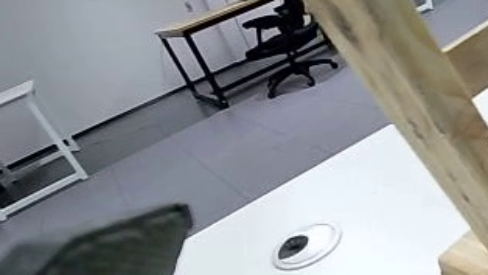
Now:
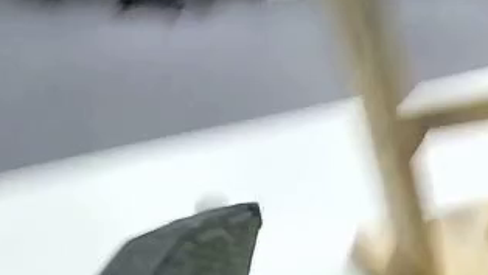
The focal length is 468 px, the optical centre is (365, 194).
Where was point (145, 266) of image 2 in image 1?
on the gripper
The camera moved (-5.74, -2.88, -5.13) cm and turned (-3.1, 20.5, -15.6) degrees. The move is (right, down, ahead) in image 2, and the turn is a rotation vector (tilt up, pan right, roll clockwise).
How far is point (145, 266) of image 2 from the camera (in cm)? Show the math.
Same point in image 1: it moves with the camera, so can't triangulate
Depth ≈ 6.5 cm
